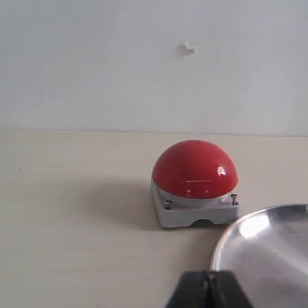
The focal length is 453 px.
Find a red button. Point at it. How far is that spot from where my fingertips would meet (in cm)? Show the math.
Where the fingertips would meet: at (210, 304), depth ~ 12.0 cm
Red button: at (194, 169), depth ~ 46.1 cm
Ahead = object depth - fingertip depth = 46.1 - 12.0 = 34.1 cm
Right of the fingertips ~ -1.2 cm
Down from the fingertips ~ -4.5 cm
Total distance = sqrt(ahead**2 + right**2 + down**2) = sqrt(34.1**2 + (-1.2)**2 + (-4.5)**2) = 34.4 cm
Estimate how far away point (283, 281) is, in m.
0.416
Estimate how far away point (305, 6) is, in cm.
58.9
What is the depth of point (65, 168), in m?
0.544
